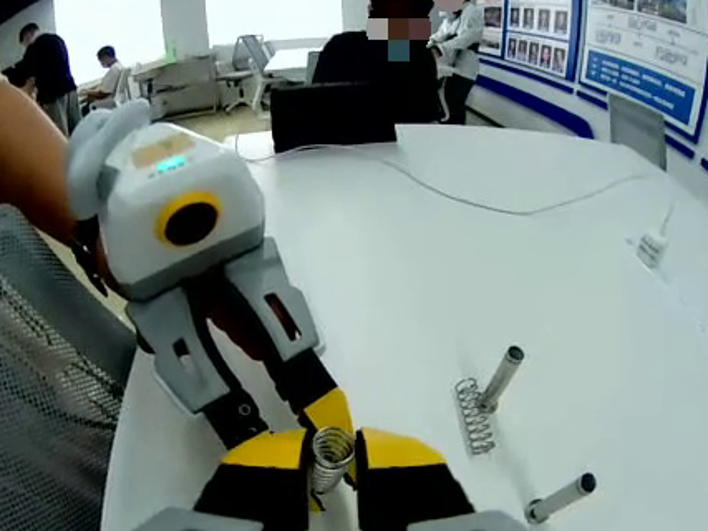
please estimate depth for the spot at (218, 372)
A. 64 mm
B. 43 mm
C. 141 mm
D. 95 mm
C.
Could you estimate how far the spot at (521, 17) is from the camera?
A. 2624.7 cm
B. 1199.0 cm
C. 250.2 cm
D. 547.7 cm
C.
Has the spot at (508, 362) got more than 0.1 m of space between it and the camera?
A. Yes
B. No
A.
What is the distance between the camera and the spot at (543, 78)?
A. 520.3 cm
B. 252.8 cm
B.
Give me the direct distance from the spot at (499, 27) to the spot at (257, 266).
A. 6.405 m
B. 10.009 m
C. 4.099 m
C.
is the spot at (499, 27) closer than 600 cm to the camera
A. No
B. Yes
B.
